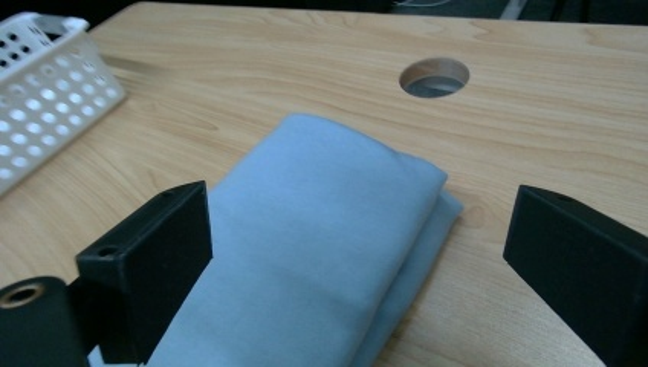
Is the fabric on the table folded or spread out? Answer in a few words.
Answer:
It is folded.
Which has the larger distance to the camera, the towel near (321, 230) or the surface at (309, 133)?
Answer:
The surface at (309, 133)
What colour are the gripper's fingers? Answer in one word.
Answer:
Black
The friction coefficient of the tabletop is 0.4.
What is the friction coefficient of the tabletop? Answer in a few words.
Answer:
It is 0.4.
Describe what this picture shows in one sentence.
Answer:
A folded blue cloth lies on a wooden table between two black gripper fingers, with part of a white basket with holes at the upper left.
